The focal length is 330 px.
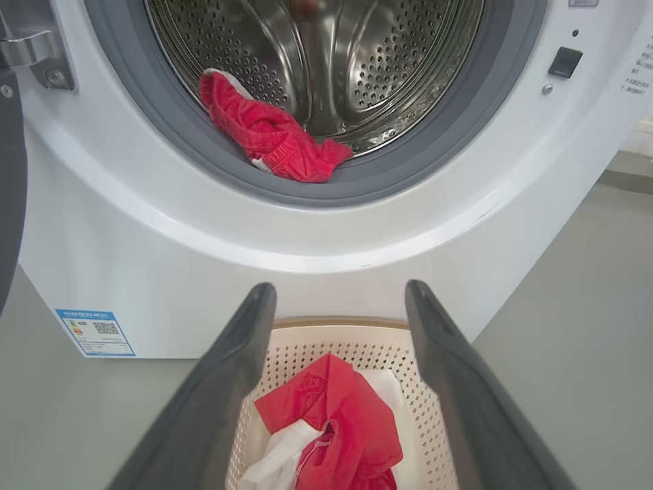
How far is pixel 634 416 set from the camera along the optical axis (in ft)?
1.75

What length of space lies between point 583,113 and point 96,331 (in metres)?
0.59

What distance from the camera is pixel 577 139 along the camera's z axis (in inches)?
11.69

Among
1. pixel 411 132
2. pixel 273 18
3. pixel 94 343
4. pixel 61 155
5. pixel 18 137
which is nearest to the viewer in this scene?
pixel 18 137

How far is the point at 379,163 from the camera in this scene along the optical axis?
1.137ft

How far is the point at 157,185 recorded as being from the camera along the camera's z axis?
319 millimetres

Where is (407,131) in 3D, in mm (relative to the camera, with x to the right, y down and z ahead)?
(86, -121, 355)

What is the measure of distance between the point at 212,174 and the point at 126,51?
11.2 centimetres

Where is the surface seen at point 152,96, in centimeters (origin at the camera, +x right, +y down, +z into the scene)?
(-13.9, -11.9, 27.2)

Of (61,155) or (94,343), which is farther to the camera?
(94,343)

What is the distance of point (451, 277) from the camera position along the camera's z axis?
0.41 meters

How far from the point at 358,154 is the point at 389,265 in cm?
13.2

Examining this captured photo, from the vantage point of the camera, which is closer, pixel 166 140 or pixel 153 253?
pixel 166 140

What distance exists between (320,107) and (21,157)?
1.549 feet

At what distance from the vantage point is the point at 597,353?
24.92 inches

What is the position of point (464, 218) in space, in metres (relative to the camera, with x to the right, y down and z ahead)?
(0.151, -0.029, 0.359)

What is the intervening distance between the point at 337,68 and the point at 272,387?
539 mm

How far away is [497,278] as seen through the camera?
42.0cm

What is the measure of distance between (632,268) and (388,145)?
3.167 feet

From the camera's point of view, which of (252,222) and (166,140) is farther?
(252,222)

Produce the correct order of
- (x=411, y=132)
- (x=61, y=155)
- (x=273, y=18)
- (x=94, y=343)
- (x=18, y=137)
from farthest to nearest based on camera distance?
(x=273, y=18), (x=94, y=343), (x=411, y=132), (x=61, y=155), (x=18, y=137)

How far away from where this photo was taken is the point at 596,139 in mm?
299

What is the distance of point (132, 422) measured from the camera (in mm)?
435
